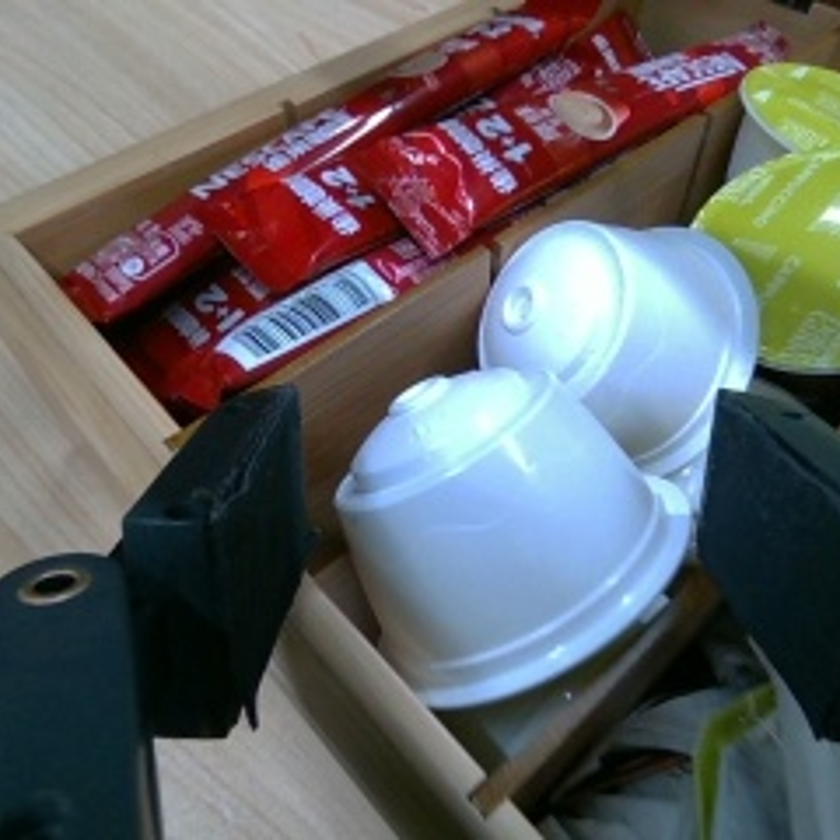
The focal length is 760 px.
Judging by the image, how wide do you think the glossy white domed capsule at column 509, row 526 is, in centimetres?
Roughly 3.8 centimetres.
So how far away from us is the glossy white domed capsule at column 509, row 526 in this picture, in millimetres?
Roughly 88 millimetres from the viewpoint.
